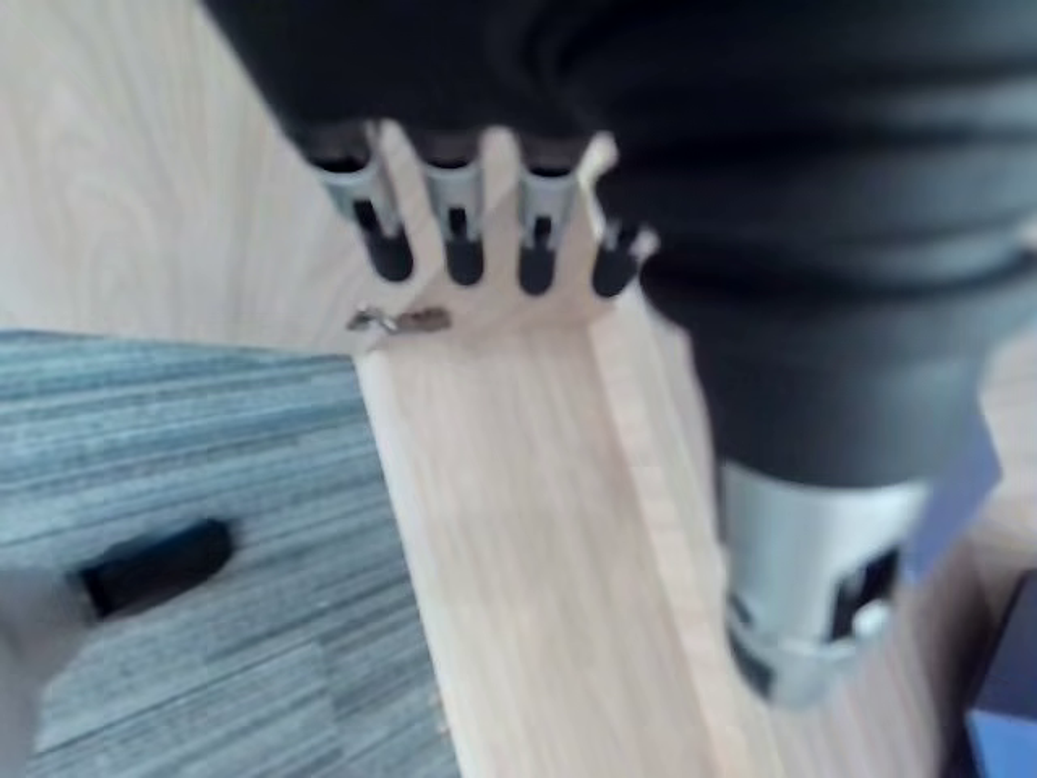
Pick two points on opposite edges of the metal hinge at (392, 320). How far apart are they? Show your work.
Real size ≈ 10.2 cm
Opposite edges: (350, 320), (451, 322)
Size in the image = √((451 − 350)² + (322 − 320)²) = 101 px
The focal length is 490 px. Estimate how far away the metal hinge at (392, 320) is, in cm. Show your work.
Depth = focal length × real size / size in the image = 490 × 10.2 / 101 = 49.5 cm
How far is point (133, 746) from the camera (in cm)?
44.4
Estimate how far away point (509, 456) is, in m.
0.648
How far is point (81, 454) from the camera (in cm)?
46.6
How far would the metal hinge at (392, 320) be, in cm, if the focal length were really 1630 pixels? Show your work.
Depth = focal length × real size / size in the image = 1630 × 10.2 / 101 = 164.6 cm
